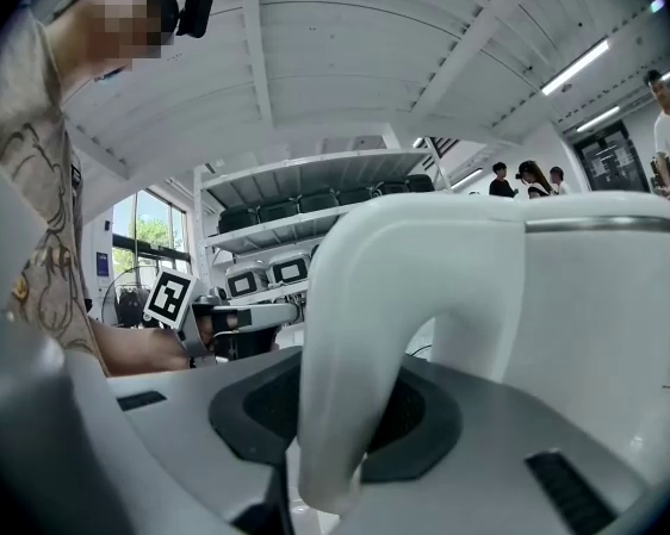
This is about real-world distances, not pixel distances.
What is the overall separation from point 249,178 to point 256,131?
3.522 feet

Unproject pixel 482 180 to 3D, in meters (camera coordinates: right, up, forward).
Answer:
(4.025, 2.358, 3.725)

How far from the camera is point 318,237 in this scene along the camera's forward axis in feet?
5.928

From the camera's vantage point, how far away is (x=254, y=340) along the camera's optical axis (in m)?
0.232

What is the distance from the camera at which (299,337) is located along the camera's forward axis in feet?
3.971

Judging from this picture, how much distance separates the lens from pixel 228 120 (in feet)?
4.946

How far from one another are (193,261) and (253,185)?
236.68 inches

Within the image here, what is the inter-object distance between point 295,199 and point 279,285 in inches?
25.09

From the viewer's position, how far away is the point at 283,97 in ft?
4.690

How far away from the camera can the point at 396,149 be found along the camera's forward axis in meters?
1.287

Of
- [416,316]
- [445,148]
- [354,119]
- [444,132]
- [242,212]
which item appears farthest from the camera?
[445,148]

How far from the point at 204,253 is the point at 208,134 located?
1.687 m

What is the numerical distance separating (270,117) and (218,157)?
2.501 ft

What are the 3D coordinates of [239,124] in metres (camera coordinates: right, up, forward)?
(-1.146, 1.651, 1.614)

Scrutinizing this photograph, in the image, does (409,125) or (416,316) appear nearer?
(416,316)

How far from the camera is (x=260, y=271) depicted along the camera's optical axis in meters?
1.267

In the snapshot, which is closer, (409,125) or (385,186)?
(385,186)

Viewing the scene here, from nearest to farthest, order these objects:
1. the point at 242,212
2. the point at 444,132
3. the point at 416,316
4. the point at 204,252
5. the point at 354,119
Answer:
the point at 416,316 → the point at 204,252 → the point at 242,212 → the point at 354,119 → the point at 444,132

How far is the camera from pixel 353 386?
61mm

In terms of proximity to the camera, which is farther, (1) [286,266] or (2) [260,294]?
(1) [286,266]

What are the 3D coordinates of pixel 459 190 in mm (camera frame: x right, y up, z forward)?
(3906, 2414, 4634)

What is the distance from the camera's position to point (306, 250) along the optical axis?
1.319 m

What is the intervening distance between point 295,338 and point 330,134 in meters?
2.237
